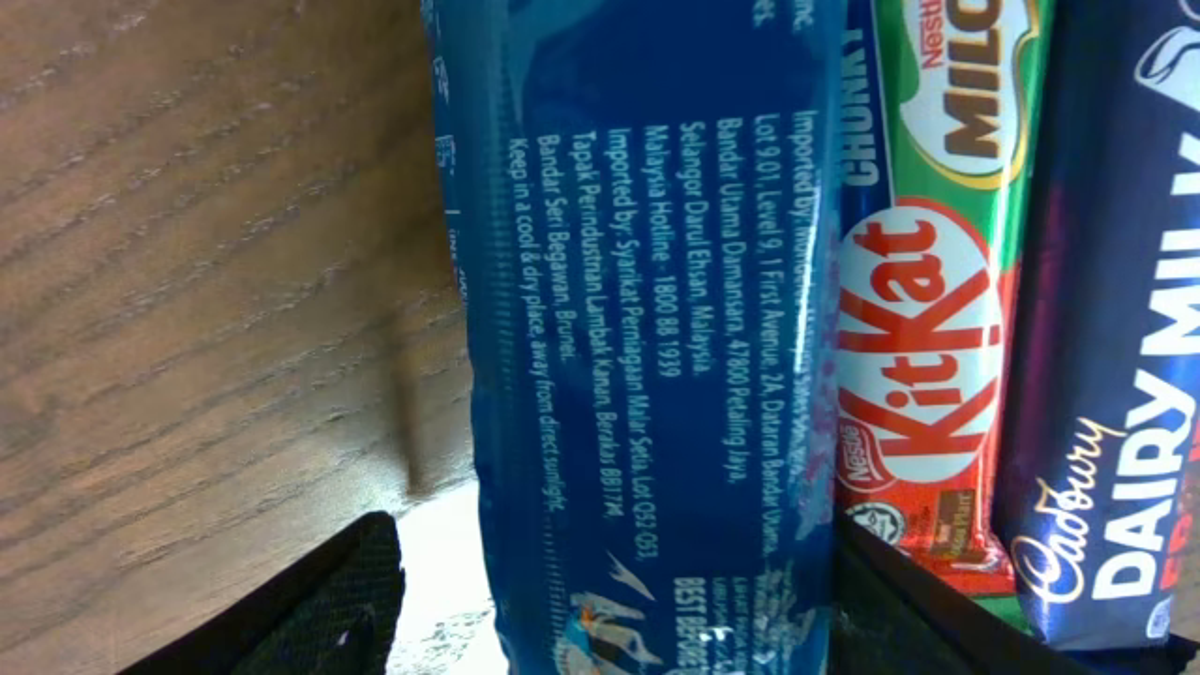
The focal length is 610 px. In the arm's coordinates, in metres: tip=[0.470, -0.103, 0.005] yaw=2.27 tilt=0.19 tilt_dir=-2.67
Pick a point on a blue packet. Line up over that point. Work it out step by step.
Blue packet: at (638, 282)
Where the gripper would land: (593, 558)
Error right in the picture ≈ 0.004 m
Error up in the picture ≈ 0.048 m
Picture right, in the arm's axes = (cos(yaw), sin(yaw)) = (cos(2.27), sin(2.27)) = (-0.644, 0.765)
Picture up, in the arm's axes = (-sin(yaw), cos(yaw)) = (-0.765, -0.644)
Move = error right · picture right + error up · picture up = 0.004 · (-0.644, 0.765) + 0.048 · (-0.765, -0.644) = (-0.039, -0.028) m
Target = tip + move = (0.470, -0.103) + (-0.039, -0.028) = (0.431, -0.131) m
Length of the move = √((-0.039)² + (-0.028)²) = 0.048 m
Lined up to begin with (within 0.02 m)? 0.048 ≥ 0.02, so no
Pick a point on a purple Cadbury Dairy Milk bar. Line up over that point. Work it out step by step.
Purple Cadbury Dairy Milk bar: at (1125, 377)
Where the gripper would land: (593, 558)
Error right in the picture ≈ 0.078 m
Error up in the picture ≈ 0.030 m
Picture right, in the arm's axes = (cos(yaw), sin(yaw)) = (cos(2.27), sin(2.27)) = (-0.644, 0.765)
Picture up, in the arm's axes = (-sin(yaw), cos(yaw)) = (-0.765, -0.644)
Move = error right · picture right + error up · picture up = 0.078 · (-0.644, 0.765) + 0.030 · (-0.765, -0.644) = (-0.073, 0.040) m
Target = tip + move = (0.470, -0.103) + (-0.073, 0.040) = (0.397, -0.063) m
Length of the move = √((-0.073)² + 0.040²) = 0.083 m
Lined up to begin with (within 0.02 m)? 0.083 ≥ 0.02, so no
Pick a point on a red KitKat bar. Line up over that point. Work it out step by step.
Red KitKat bar: at (919, 319)
Where the gripper would land: (593, 558)
Error right in the picture ≈ 0.043 m
Error up in the picture ≈ 0.039 m
Picture right, in the arm's axes = (cos(yaw), sin(yaw)) = (cos(2.27), sin(2.27)) = (-0.644, 0.765)
Picture up, in the arm's axes = (-sin(yaw), cos(yaw)) = (-0.765, -0.644)
Move = error right · picture right + error up · picture up = 0.043 · (-0.644, 0.765) + 0.039 · (-0.765, -0.644) = (-0.058, 0.008) m
Target = tip + move = (0.470, -0.103) + (-0.058, 0.008) = (0.412, -0.095) m
Length of the move = √((-0.058)² + 0.008²) = 0.059 m
Lined up to begin with (within 0.02 m)? 0.059 ≥ 0.02, so no
